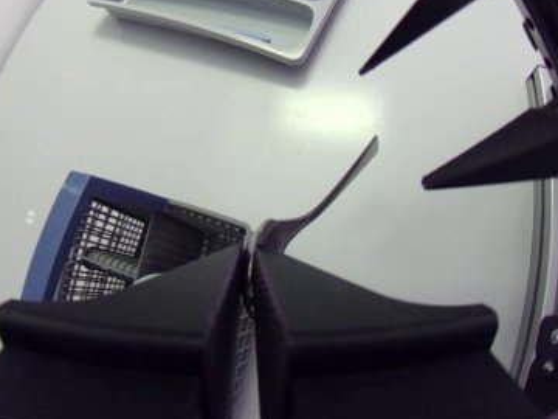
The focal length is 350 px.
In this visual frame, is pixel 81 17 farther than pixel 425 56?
Yes

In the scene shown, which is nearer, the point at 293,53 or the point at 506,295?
the point at 506,295

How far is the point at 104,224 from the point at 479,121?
15.47 inches

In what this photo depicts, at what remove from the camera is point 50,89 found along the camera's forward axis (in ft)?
1.475

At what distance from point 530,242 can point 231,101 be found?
1.226 ft

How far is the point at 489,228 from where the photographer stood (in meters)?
0.316

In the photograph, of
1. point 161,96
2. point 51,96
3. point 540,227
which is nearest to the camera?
point 540,227

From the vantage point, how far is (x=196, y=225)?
28.4 cm

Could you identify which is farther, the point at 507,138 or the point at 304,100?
the point at 304,100

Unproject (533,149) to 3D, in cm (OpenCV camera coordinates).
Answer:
(10.5, -2.0, 11.5)

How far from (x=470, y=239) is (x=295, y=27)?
1.056ft

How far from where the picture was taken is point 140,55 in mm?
430

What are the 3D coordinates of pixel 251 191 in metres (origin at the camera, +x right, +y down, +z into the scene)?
(-0.028, -0.018, 0.362)

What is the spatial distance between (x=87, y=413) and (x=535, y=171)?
16.2cm

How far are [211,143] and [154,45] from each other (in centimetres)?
18.9

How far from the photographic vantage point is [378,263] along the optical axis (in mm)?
329

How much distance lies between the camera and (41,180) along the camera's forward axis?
1.353 feet

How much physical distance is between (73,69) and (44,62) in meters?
0.091

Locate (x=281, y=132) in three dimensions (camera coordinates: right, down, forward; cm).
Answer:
(0.3, -8.2, 37.2)

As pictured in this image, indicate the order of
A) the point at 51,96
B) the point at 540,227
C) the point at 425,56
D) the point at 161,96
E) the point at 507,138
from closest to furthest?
the point at 507,138 → the point at 540,227 → the point at 425,56 → the point at 161,96 → the point at 51,96

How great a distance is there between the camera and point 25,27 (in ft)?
1.734

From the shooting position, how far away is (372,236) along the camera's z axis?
33.5cm

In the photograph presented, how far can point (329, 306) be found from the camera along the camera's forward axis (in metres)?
0.055
